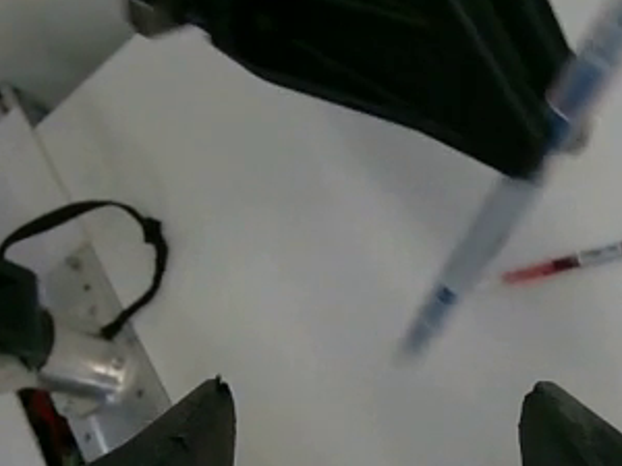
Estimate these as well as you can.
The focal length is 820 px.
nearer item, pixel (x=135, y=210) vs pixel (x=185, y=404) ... pixel (x=185, y=404)
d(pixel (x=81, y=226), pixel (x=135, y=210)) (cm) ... 6
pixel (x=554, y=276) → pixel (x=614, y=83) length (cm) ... 15
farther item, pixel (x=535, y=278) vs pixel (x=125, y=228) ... pixel (x=125, y=228)
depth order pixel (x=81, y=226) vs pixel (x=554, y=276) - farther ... pixel (x=81, y=226)
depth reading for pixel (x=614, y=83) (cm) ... 59
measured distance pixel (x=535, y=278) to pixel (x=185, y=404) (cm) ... 47
